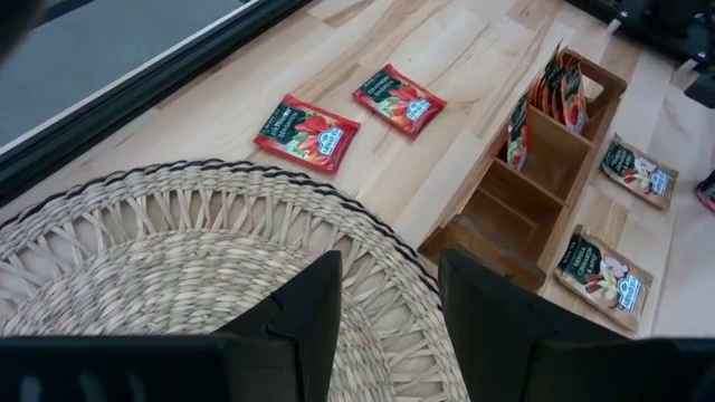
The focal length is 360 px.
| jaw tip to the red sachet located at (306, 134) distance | 22.8 cm |
